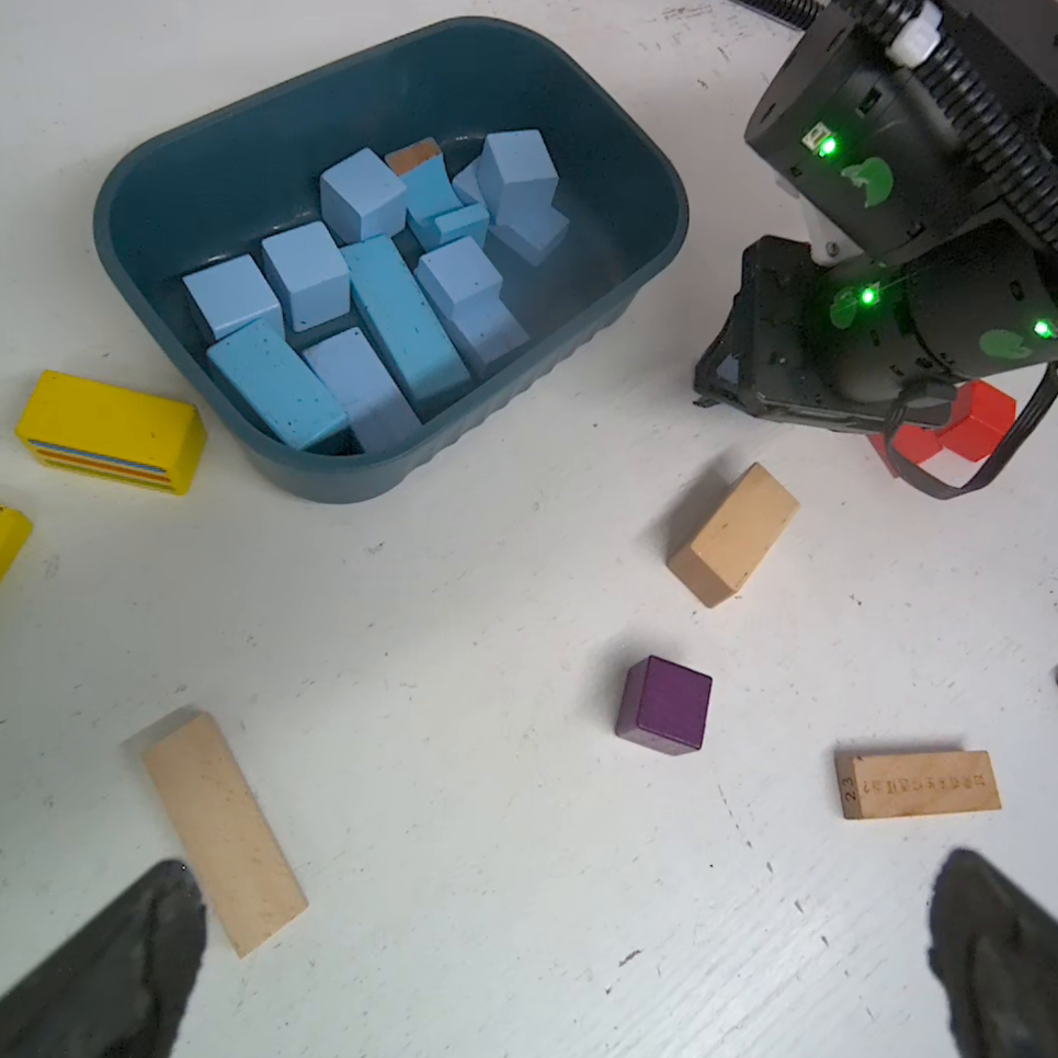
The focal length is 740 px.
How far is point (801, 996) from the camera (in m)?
0.30
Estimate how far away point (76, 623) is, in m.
0.28
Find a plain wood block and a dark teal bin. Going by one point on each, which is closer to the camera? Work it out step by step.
Plain wood block: at (237, 861), depth ≈ 25.7 cm
Dark teal bin: at (215, 185), depth ≈ 33.3 cm
Depths: 25.7 < 33.3
Closer: plain wood block
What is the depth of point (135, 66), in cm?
39.3
